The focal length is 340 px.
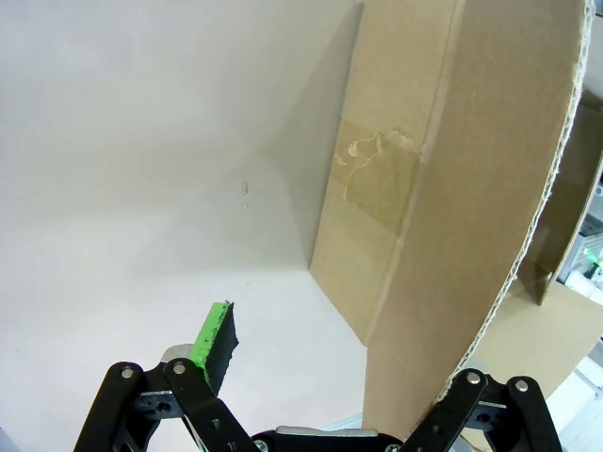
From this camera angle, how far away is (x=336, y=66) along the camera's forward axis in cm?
24.0

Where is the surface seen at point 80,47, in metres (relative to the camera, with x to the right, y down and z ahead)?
(-0.138, -0.115, 0.160)

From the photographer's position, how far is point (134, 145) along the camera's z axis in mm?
208

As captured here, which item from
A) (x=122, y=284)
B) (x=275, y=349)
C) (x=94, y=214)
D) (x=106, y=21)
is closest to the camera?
(x=106, y=21)

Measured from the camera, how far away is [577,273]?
52.89 inches

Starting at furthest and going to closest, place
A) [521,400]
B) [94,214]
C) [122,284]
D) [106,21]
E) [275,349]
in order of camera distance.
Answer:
[275,349], [122,284], [94,214], [106,21], [521,400]

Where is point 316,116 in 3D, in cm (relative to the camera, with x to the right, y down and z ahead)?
(1.1, -8.9, 25.5)

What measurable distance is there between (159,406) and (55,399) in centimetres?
31.5

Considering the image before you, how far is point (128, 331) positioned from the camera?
0.898ft

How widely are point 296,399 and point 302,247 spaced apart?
0.843ft

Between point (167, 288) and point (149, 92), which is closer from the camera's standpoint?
point (149, 92)

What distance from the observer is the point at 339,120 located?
264 mm

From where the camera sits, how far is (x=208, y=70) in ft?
0.67

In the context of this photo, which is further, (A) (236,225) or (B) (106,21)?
(A) (236,225)

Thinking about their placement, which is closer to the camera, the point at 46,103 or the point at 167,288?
the point at 46,103

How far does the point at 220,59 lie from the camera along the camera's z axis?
20.5 centimetres

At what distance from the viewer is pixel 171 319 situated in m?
0.29

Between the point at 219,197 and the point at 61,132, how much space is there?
127 millimetres

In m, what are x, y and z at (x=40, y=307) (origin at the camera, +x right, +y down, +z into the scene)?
(-0.221, 0.064, 0.224)

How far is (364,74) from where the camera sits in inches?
8.36

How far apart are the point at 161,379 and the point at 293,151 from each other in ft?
0.67

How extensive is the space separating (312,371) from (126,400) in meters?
0.37

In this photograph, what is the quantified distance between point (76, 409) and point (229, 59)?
38.5 cm
